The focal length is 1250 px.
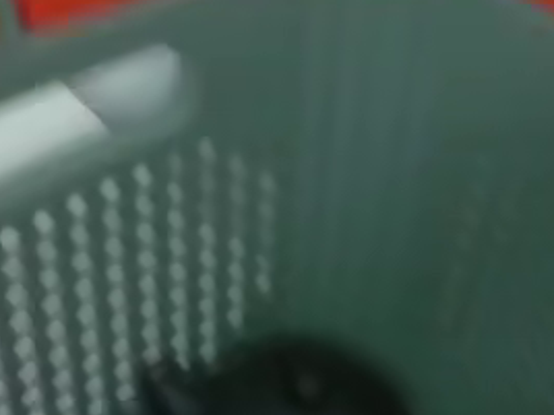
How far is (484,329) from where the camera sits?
1.250 ft

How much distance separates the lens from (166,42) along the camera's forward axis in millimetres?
316

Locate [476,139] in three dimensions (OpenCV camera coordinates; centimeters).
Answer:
(5.6, -1.9, 34.7)

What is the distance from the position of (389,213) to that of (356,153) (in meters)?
0.02

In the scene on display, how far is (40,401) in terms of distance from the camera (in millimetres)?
363

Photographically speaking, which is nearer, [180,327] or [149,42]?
[149,42]

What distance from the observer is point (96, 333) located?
14.29 inches

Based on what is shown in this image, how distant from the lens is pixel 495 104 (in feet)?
1.11

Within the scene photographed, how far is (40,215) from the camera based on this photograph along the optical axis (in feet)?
1.06

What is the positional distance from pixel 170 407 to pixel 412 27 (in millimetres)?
133

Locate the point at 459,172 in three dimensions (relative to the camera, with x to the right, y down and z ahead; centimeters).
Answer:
(5.2, -1.0, 35.7)

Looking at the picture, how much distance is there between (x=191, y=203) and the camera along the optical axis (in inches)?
14.10

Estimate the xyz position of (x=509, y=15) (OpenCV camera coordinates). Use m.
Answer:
(0.060, -0.050, 0.323)

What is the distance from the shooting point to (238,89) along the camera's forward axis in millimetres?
344

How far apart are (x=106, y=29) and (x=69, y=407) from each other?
0.13m

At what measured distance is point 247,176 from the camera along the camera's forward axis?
0.37m

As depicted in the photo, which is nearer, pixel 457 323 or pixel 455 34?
pixel 455 34

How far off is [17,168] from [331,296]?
0.403 feet

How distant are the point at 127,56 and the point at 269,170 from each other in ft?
0.24

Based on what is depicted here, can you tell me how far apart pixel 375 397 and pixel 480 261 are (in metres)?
0.05

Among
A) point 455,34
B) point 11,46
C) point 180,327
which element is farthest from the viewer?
point 180,327

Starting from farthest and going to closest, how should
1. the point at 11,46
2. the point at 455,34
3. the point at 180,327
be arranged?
the point at 180,327
the point at 455,34
the point at 11,46
